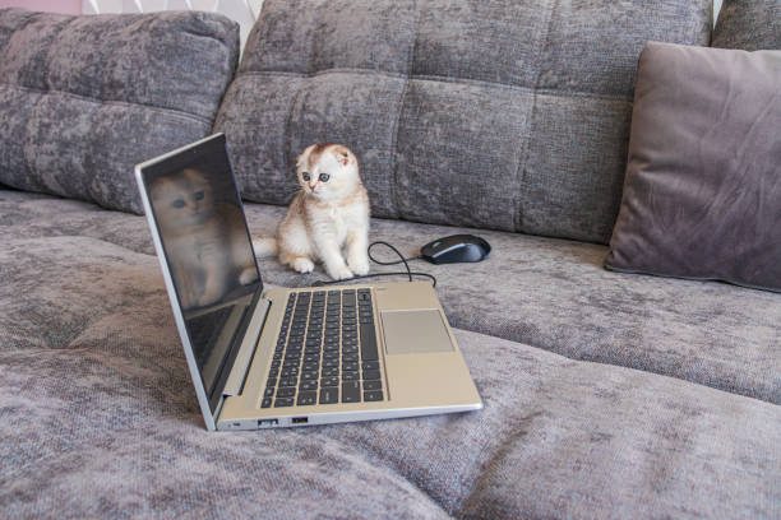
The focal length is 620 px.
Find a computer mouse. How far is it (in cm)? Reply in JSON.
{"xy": [456, 249], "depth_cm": 81.1}
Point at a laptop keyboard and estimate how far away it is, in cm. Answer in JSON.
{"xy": [326, 351], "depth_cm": 55.0}
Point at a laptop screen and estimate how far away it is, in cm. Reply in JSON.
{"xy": [206, 252], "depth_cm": 52.0}
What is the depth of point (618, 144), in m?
0.83
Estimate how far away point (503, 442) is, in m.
0.48
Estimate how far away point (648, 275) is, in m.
0.76
